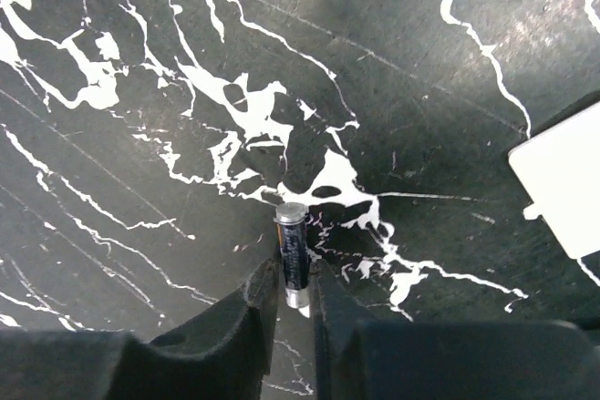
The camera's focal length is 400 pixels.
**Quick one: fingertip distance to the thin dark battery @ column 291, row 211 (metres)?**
~0.023 meters

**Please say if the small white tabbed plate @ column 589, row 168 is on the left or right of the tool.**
right

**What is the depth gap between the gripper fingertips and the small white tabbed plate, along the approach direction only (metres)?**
~0.008 meters

